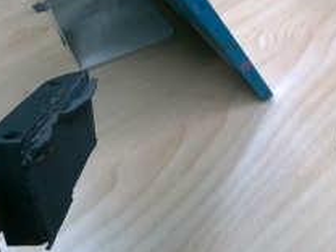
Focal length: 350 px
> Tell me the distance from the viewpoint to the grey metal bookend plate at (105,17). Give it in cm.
31.1
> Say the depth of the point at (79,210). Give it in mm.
198
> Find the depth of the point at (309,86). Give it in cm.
24.0
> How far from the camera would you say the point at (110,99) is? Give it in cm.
24.9
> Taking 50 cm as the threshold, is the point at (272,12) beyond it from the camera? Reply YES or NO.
NO
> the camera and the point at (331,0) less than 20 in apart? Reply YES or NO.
YES
